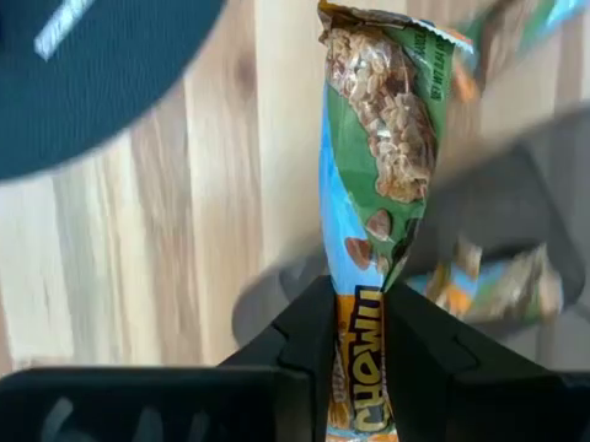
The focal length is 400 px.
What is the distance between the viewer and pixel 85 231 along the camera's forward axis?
262mm

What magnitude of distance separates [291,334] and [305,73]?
19.8 cm

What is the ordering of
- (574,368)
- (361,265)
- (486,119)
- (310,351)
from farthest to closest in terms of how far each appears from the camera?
(574,368) → (486,119) → (361,265) → (310,351)

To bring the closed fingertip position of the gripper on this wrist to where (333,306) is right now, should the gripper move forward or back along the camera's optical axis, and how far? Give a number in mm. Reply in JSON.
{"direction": "back", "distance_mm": 24}

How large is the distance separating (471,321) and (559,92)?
0.151 metres

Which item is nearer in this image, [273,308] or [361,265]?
[361,265]

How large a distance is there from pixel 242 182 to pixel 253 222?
2.6 centimetres

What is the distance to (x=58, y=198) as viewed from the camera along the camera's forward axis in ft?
0.850

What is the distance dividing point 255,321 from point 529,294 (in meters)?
0.172

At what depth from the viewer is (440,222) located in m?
0.245

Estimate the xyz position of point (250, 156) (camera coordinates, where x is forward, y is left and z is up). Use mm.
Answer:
(247, 27, 39)

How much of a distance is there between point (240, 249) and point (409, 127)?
0.182 m

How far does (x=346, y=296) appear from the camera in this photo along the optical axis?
91 mm

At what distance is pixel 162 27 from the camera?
238 millimetres

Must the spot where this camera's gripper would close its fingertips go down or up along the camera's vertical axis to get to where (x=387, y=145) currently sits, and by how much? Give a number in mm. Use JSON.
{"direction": "up", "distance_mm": 38}

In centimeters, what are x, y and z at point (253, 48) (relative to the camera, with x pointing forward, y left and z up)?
(23.7, 2.4, 10.2)

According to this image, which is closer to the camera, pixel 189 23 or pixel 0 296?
pixel 189 23

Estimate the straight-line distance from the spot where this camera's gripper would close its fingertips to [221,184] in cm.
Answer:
16.1

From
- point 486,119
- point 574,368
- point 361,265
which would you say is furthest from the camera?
point 574,368

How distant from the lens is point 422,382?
67 millimetres

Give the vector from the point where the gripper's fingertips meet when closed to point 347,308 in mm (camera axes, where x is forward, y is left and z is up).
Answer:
(-18, 5, 0)

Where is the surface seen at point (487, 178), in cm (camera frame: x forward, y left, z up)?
(23.9, -11.9, 2.6)

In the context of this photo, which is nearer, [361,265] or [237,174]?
[361,265]

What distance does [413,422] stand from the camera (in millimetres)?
73

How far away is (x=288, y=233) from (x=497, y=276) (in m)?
0.133

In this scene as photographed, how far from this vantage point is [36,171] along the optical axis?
257 millimetres

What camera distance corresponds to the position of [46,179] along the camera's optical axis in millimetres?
258
